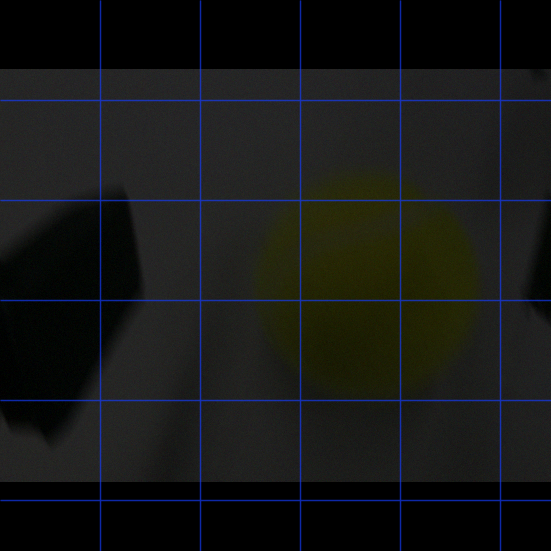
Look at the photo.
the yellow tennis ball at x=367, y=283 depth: 0.106 m
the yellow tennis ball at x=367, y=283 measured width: 0.060 m
